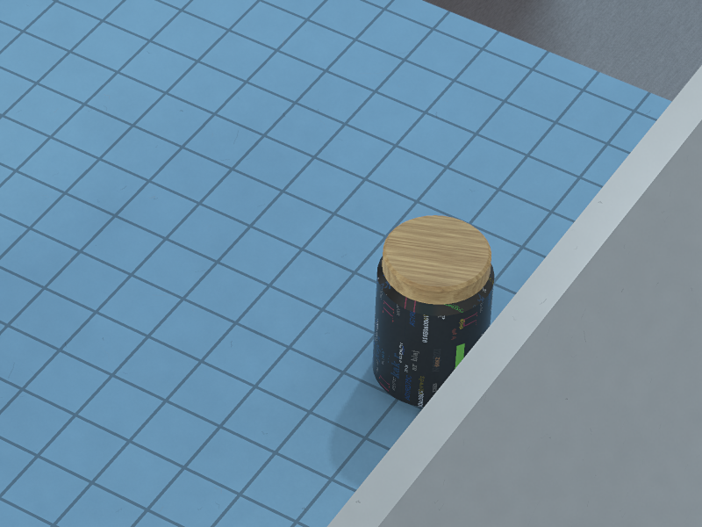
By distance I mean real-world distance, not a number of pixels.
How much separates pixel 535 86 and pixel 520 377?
0.62 meters

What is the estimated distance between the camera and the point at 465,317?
5.930ft

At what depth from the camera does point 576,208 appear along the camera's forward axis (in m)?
2.00

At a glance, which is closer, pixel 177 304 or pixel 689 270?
pixel 689 270

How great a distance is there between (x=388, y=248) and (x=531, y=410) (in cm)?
29.9

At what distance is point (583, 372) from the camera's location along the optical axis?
159.2 cm

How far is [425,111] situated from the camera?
206.4 centimetres

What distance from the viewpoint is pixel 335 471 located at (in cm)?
182.5

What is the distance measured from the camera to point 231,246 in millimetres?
1963

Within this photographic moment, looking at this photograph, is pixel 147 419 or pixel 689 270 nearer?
pixel 689 270

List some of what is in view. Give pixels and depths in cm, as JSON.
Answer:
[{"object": "jar", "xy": [429, 304], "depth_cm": 180.0}]

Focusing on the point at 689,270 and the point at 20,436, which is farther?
the point at 20,436

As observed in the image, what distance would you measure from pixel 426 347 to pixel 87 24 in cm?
43.9

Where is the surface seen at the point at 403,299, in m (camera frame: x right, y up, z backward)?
(0.032, -0.021, -1.805)

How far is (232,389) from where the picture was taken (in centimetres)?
187.1

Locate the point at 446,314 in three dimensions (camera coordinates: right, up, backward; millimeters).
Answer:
(57, -30, -1801)

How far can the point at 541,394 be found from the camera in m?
1.54

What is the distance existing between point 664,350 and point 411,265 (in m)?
0.17
